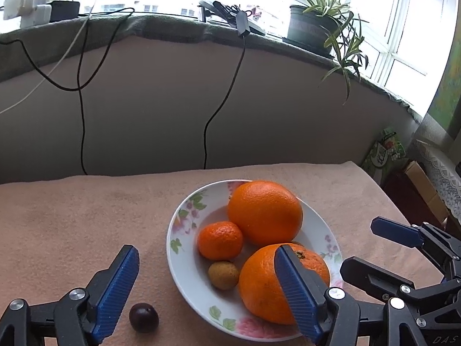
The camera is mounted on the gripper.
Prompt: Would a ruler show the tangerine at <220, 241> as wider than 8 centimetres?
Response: No.

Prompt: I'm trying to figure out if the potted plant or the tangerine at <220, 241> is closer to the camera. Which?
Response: Comparing how far the potted plant and the tangerine at <220, 241> are from the camera, the nearer is the tangerine.

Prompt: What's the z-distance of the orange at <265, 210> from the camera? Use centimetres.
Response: Measured from the camera, the orange at <265, 210> is 19.9 centimetres away.

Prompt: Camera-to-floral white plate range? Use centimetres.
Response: Looking through the camera, the floral white plate is about 16.0 centimetres away.

